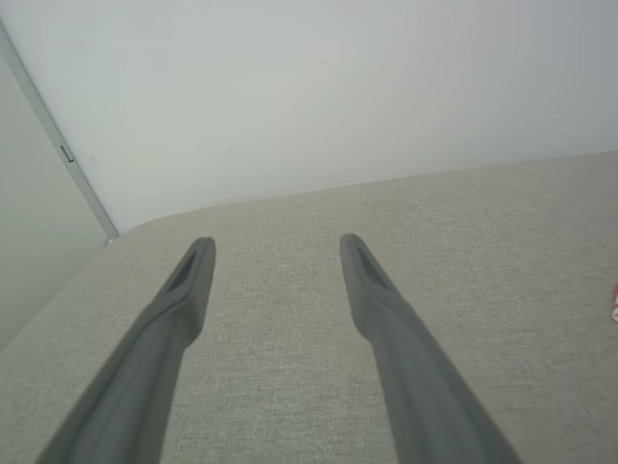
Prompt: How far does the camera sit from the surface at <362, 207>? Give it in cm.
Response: 38.7cm.

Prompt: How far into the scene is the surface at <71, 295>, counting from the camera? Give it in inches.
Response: 14.3in.

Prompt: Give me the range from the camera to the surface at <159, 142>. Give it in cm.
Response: 62.6cm.

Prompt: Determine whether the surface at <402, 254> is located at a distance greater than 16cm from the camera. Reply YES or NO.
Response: YES.

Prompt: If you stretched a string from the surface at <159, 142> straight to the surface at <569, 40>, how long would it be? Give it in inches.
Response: 29.3in.

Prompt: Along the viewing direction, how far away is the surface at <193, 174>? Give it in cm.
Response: 66.3cm.

